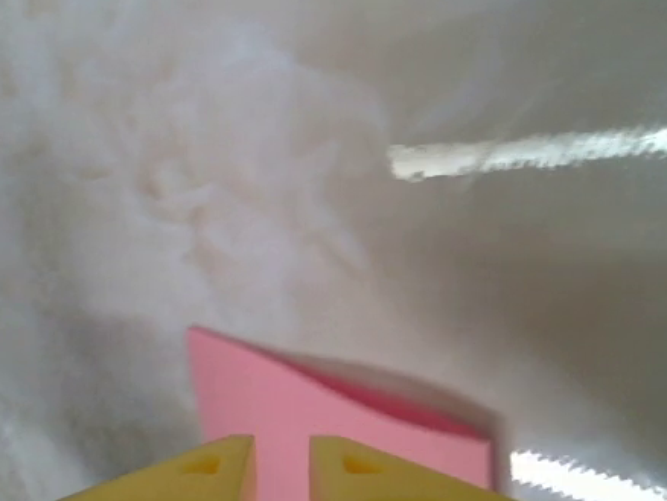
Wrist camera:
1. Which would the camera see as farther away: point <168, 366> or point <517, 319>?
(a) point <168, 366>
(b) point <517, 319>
(a)
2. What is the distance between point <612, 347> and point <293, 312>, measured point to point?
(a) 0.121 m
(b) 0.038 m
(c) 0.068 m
(c)
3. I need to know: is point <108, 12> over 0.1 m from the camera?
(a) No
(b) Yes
(b)
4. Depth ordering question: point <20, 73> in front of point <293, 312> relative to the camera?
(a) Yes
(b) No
(b)
